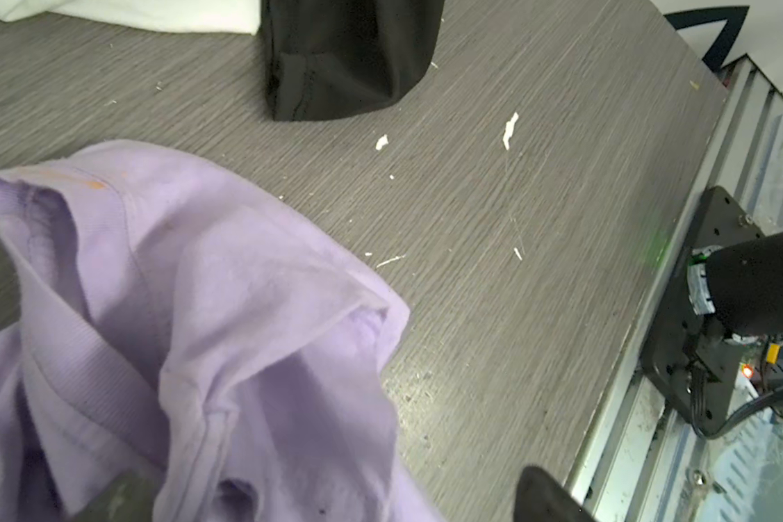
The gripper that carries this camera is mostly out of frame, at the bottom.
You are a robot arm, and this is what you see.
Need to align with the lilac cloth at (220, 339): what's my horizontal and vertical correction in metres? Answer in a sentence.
The gripper is lined up with the lilac cloth at (220, 339) once it moves 0.028 meters left and 0.004 meters up.
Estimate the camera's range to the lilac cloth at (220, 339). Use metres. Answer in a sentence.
The photo places the lilac cloth at (220, 339) at a depth of 0.130 meters.
